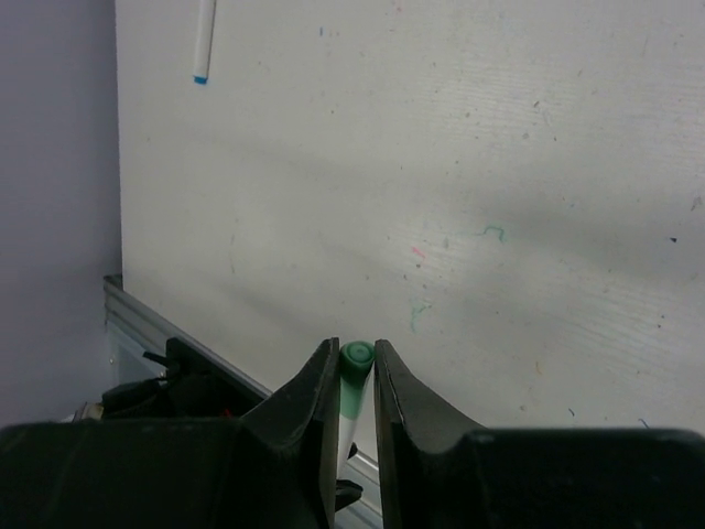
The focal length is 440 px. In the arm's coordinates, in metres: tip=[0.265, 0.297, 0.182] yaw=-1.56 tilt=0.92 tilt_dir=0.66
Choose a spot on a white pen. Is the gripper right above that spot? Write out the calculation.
White pen: pixel (206, 24)
Where the gripper would land: (522, 260)
Offset right in the image: about -0.318 m
Offset up in the image: about 0.205 m
Image right, in the arm's axes = (cos(yaw), sin(yaw)) = (cos(-1.56), sin(-1.56)) = (0.011, -1.000)
Image up, in the arm's axes = (-sin(yaw), cos(yaw)) = (1.000, 0.011)
Move = offset right * image right + offset up * image up = -0.318 * (0.011, -1.000) + 0.205 * (1.000, 0.011) = (0.202, 0.320) m
New position = tip + move = (0.265, 0.297) + (0.202, 0.320) = (0.467, 0.617) m
Length of the move = sqrt(0.202^2 + 0.320^2) = 0.378 m
Lined up (within 0.02 m)? 0.378 >= 0.02, so no
